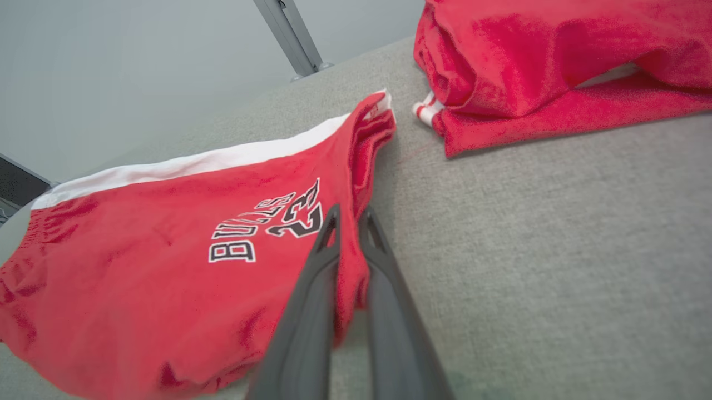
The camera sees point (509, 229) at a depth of 119 millimetres.
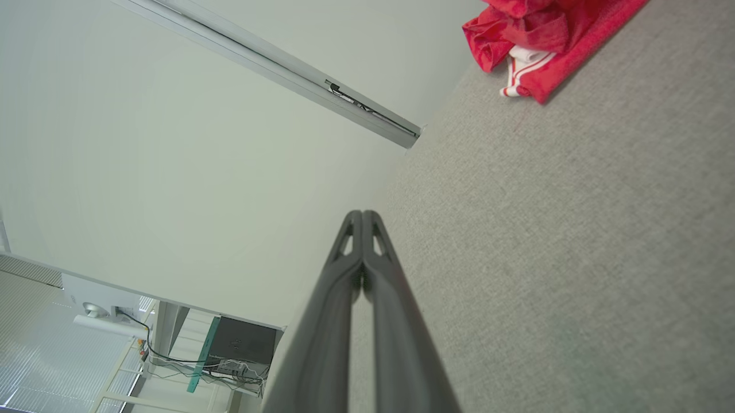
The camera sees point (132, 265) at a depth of 931 millimetres.
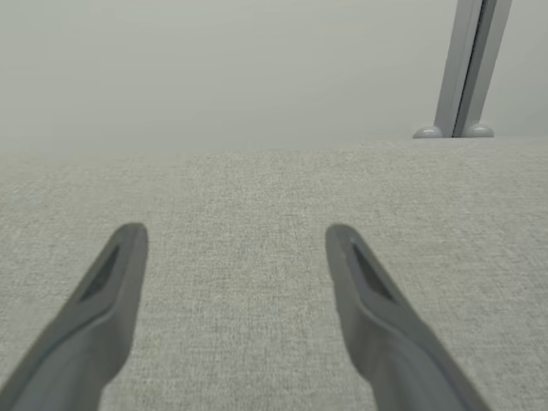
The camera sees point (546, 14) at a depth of 564 millimetres.
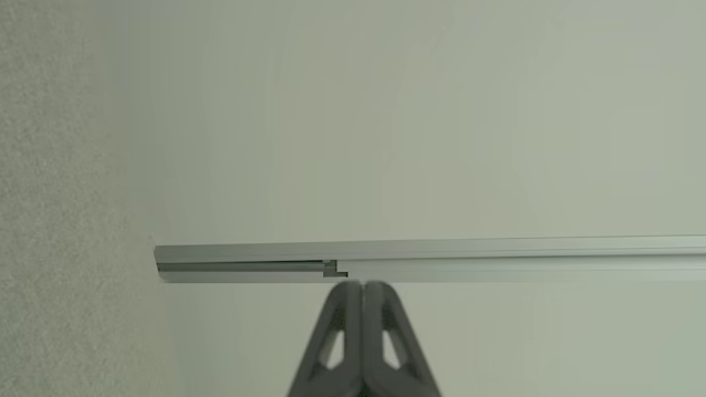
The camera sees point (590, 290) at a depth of 694 millimetres.
